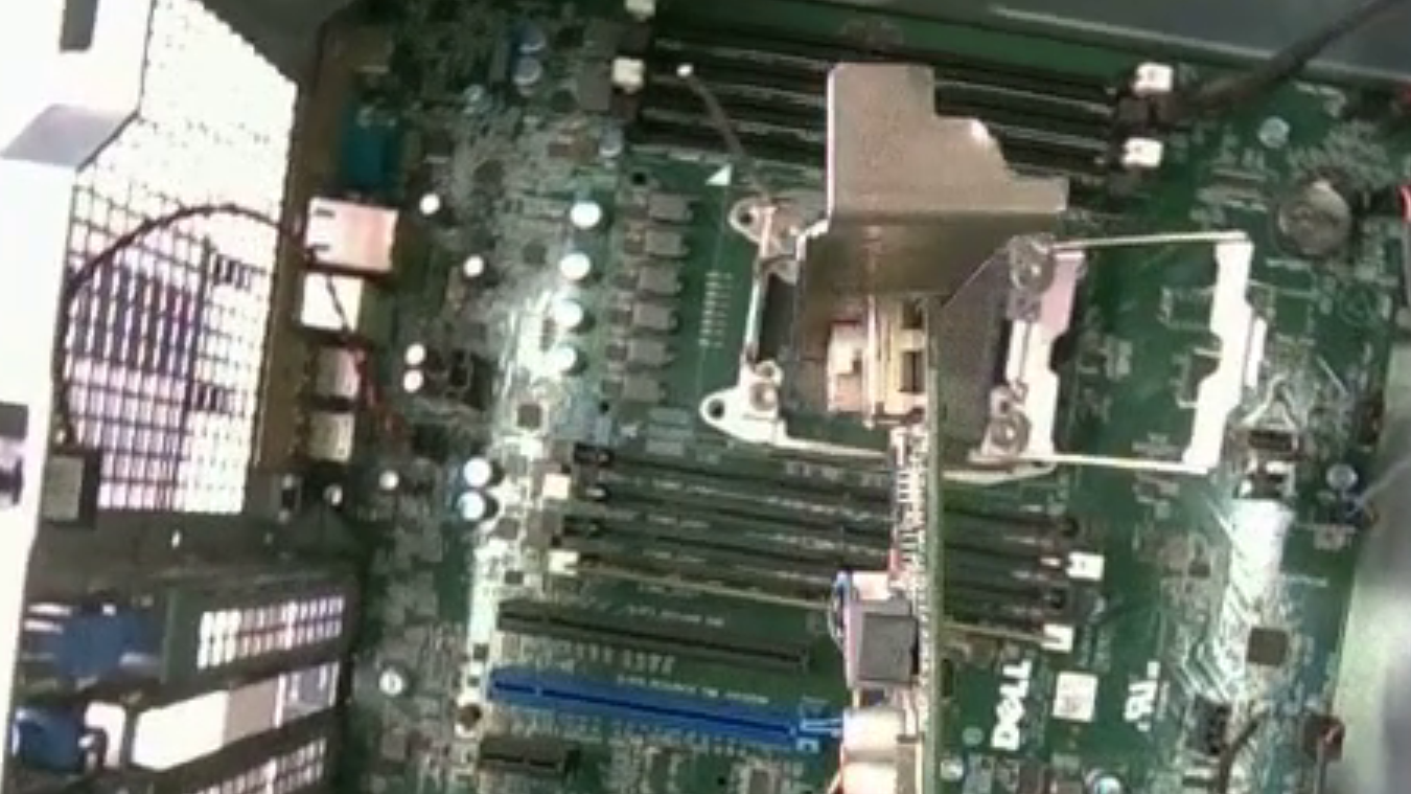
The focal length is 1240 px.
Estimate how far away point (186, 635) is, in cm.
26.0
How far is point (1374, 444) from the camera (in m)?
0.35
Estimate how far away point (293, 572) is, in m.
0.31
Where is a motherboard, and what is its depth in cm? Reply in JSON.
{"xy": [606, 710], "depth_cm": 35.0}
